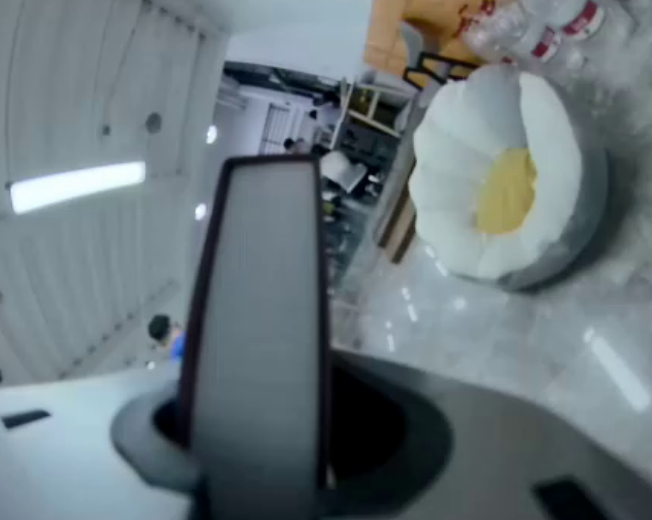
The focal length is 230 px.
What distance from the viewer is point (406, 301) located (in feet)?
5.809

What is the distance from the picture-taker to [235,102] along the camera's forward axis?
632.4 cm

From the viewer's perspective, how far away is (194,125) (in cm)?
216.2

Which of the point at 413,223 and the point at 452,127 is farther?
the point at 413,223

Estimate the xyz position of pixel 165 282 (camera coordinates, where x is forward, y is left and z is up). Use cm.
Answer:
(297.9, 242.3, -39.8)

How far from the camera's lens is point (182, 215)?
2.651m

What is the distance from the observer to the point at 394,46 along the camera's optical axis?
4.649 ft

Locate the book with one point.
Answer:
(260, 314)

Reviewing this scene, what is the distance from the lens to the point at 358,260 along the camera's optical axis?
9.330 feet

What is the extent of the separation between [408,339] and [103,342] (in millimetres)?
3161

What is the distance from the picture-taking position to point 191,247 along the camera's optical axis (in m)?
3.006

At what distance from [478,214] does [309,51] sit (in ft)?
8.452

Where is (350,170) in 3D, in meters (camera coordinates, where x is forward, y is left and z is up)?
(2.438, -0.289, 0.980)

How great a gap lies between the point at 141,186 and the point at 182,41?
5.274 ft

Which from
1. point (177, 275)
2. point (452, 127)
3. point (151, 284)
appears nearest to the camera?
point (452, 127)

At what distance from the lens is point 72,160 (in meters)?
0.966

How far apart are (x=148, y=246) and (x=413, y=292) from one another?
9.546ft

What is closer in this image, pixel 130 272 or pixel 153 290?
pixel 130 272
